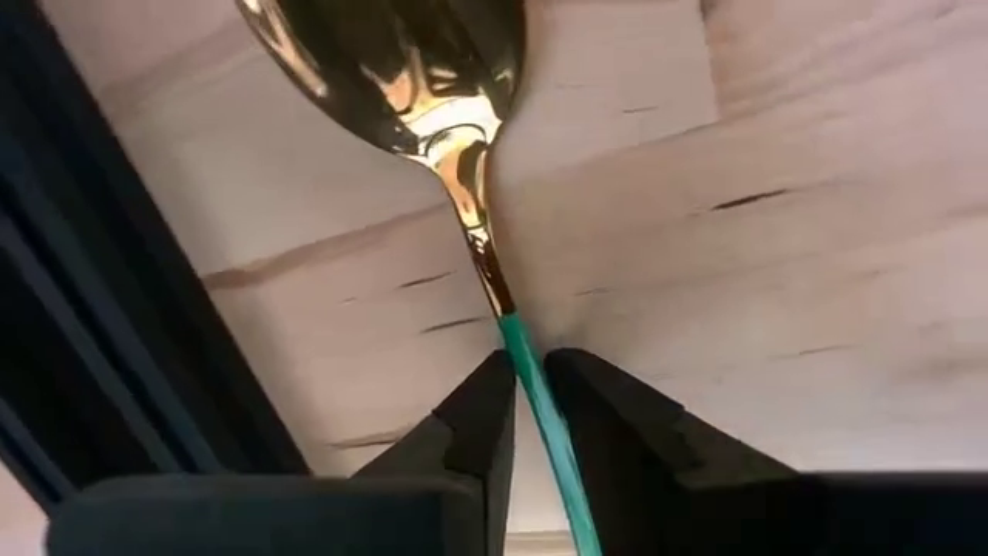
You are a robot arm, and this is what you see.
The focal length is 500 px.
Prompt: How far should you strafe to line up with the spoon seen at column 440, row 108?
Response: Left 1.9 cm

